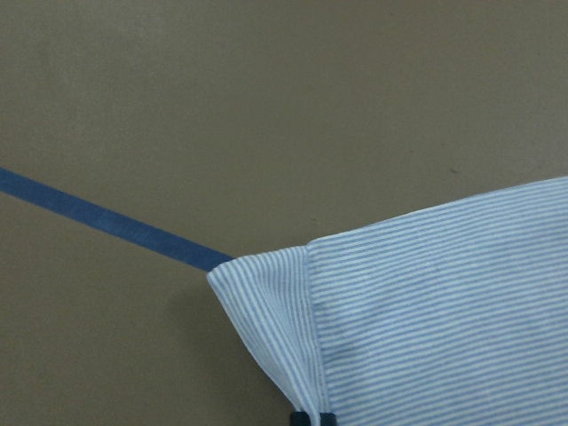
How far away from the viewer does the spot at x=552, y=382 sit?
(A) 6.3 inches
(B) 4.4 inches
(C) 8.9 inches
A

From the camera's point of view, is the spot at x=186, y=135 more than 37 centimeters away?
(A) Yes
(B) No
B

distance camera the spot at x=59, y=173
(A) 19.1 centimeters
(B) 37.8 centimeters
A

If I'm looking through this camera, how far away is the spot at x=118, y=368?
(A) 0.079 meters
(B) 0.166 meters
B

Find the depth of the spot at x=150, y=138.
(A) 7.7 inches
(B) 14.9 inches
A

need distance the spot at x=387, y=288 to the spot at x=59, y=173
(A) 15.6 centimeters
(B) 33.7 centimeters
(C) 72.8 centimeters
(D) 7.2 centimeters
A

